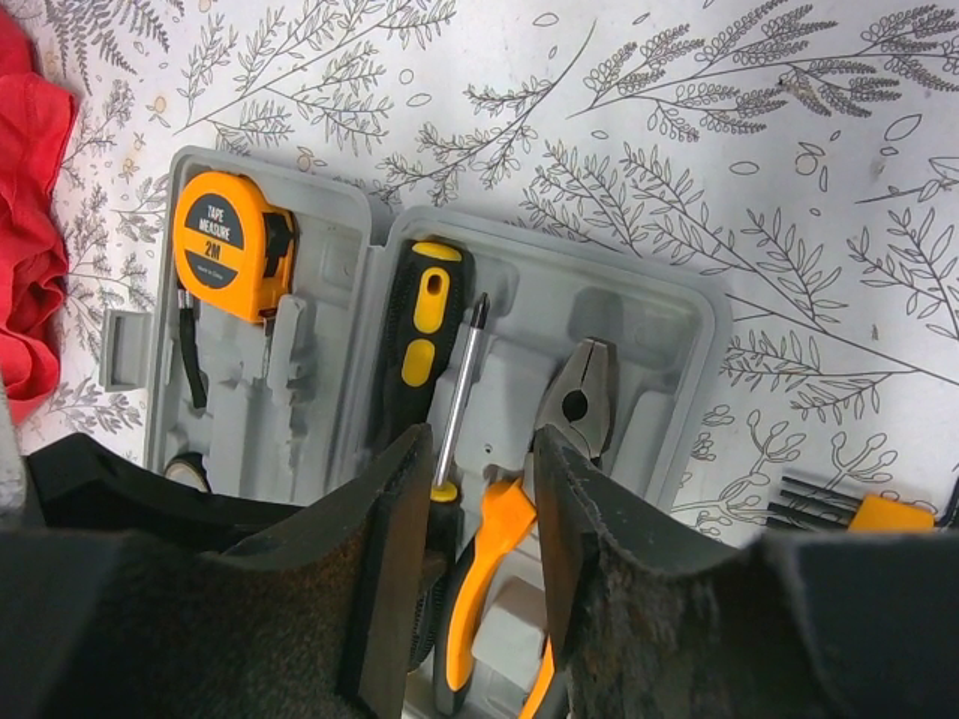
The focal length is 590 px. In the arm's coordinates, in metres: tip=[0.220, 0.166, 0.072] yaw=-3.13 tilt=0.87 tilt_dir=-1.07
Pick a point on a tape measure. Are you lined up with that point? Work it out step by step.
Tape measure: at (234, 240)
Going straight down, the gripper lands at: (556, 407)
Offset right in the image ~ -0.142 m
Offset up in the image ~ 0.059 m
Image right, in the arm's axes = (cos(yaw), sin(yaw)) = (cos(-3.13), sin(-3.13)) = (-1.000, -0.012)
Image up, in the arm's axes = (-sin(yaw), cos(yaw)) = (0.012, -1.000)
Move = offset right * image right + offset up * image up = -0.142 * (-1.000, -0.012) + 0.059 * (0.012, -1.000) = (0.143, -0.057) m
Target = tip + move = (0.220, 0.166) + (0.143, -0.057) = (0.363, 0.109) m
Distance to move = sqrt(0.143**2 + (-0.057)**2) = 0.154 m
Lined up (within 0.02 m)? 0.154 >= 0.02, so no
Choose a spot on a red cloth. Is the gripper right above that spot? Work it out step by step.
Red cloth: at (38, 111)
Going straight down, the gripper lands at: (556, 407)
Offset right in the image ~ -0.314 m
Offset up in the image ~ 0.139 m
Image right, in the arm's axes = (cos(yaw), sin(yaw)) = (cos(-3.13), sin(-3.13)) = (-1.000, -0.012)
Image up, in the arm's axes = (-sin(yaw), cos(yaw)) = (0.012, -1.000)
Move = offset right * image right + offset up * image up = -0.314 * (-1.000, -0.012) + 0.139 * (0.012, -1.000) = (0.316, -0.135) m
Target = tip + move = (0.220, 0.166) + (0.316, -0.135) = (0.536, 0.031) m
Distance to move = sqrt(0.316**2 + (-0.135)**2) = 0.344 m
Lined up (within 0.02 m)? 0.344 >= 0.02, so no
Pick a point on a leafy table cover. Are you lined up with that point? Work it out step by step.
Leafy table cover: at (760, 146)
Going straight down, the gripper lands at: (556, 407)
Offset right in the image ~ 0.055 m
Offset up in the image ~ 0.080 m
Image right, in the arm's axes = (cos(yaw), sin(yaw)) = (cos(-3.13), sin(-3.13)) = (-1.000, -0.012)
Image up, in the arm's axes = (-sin(yaw), cos(yaw)) = (0.012, -1.000)
Move = offset right * image right + offset up * image up = 0.055 * (-1.000, -0.012) + 0.080 * (0.012, -1.000) = (-0.054, -0.081) m
Target = tip + move = (0.220, 0.166) + (-0.054, -0.081) = (0.166, 0.085) m
Distance to move = sqrt((-0.054)**2 + (-0.081)**2) = 0.097 m
Lined up (within 0.02 m)? 0.097 >= 0.02, so no
